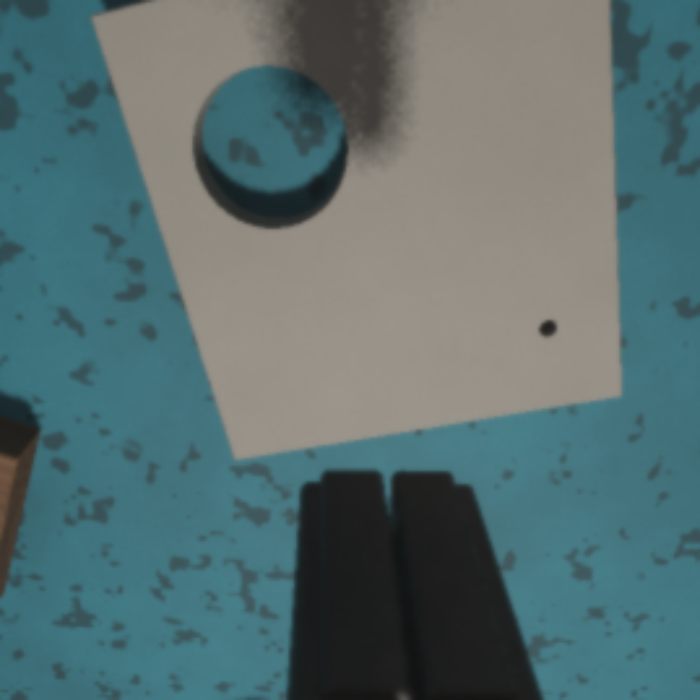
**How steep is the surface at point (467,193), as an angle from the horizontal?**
0 deg

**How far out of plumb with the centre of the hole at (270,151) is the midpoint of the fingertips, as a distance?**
0.052 meters

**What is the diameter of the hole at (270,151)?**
0.039 meters

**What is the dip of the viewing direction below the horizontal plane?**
66 deg

